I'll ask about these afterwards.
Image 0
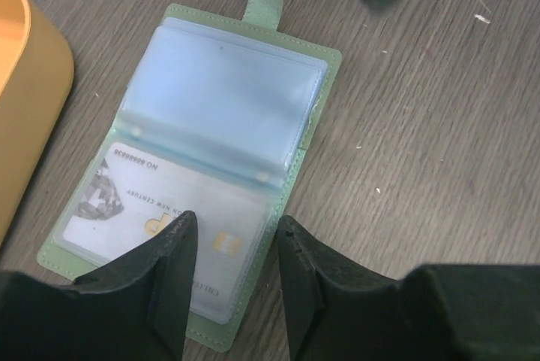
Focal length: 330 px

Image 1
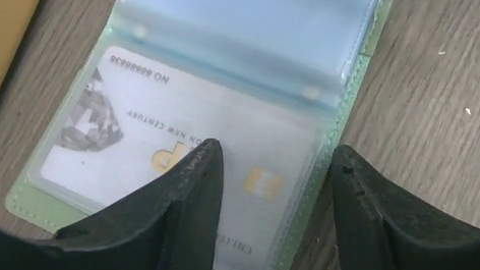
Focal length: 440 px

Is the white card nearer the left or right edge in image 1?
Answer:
left
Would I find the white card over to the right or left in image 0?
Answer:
left
